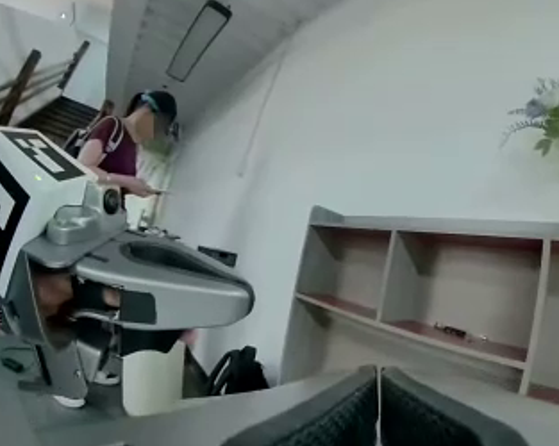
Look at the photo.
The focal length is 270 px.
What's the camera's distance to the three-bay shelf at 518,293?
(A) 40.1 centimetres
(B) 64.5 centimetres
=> (A)
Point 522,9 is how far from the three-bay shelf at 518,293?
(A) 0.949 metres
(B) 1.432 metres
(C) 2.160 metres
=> (A)
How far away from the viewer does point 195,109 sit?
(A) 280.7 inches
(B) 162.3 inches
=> (B)
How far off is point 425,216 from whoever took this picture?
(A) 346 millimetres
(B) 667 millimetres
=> (B)
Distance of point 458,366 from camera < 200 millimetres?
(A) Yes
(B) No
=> (B)
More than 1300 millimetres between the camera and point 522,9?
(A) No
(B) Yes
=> (A)
